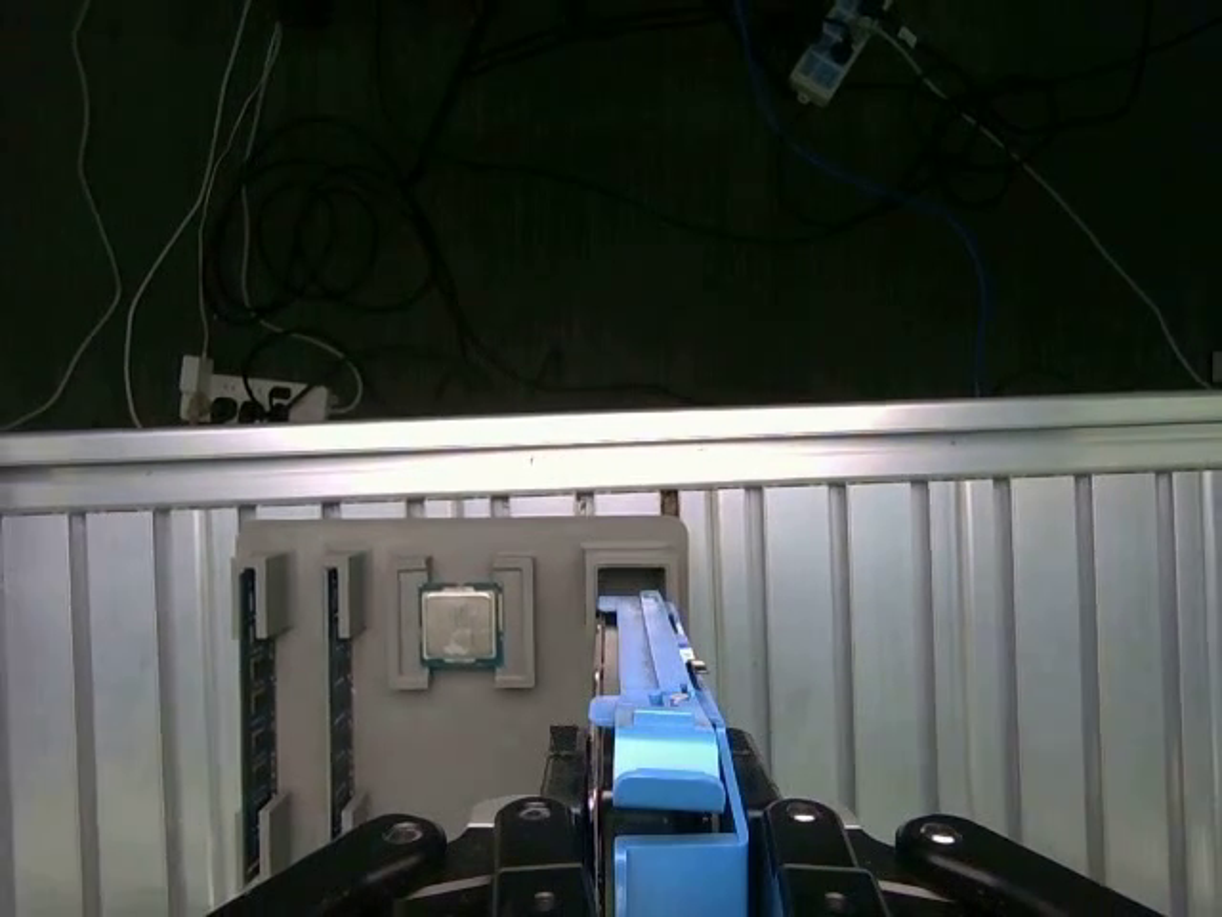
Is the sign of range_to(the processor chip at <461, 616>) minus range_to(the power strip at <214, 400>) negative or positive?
negative
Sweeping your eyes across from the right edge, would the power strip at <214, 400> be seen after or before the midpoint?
after
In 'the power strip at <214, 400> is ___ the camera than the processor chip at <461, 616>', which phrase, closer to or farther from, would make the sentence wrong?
closer to
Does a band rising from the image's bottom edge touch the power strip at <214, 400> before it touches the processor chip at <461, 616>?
no
